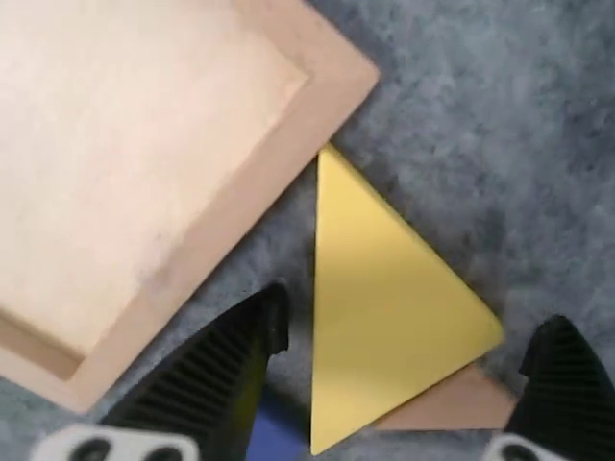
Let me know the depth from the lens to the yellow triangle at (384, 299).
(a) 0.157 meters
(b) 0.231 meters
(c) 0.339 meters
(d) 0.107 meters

d

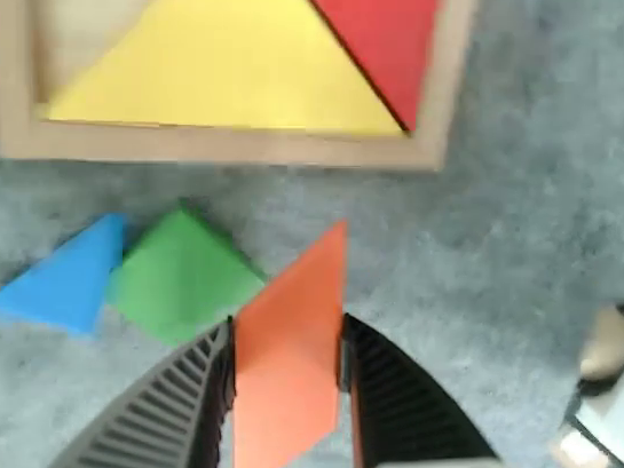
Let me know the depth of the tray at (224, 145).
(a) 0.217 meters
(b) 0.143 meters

b

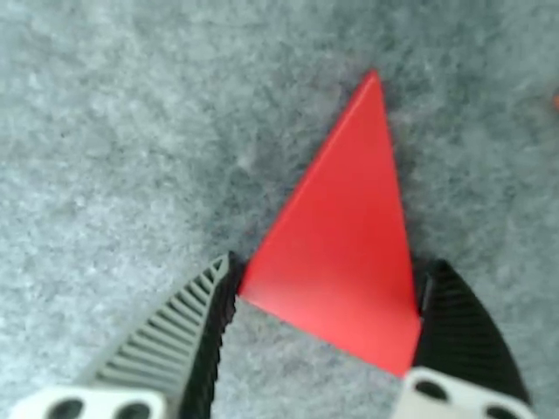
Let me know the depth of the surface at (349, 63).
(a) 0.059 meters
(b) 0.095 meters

b

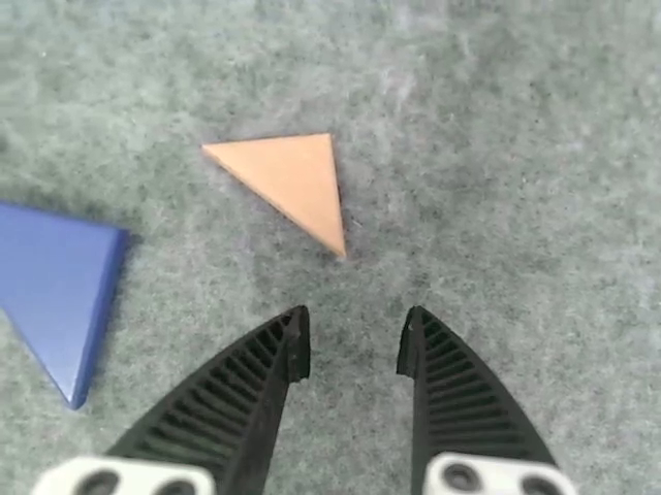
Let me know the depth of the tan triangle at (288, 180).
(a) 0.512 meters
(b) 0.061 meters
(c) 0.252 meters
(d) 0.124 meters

d

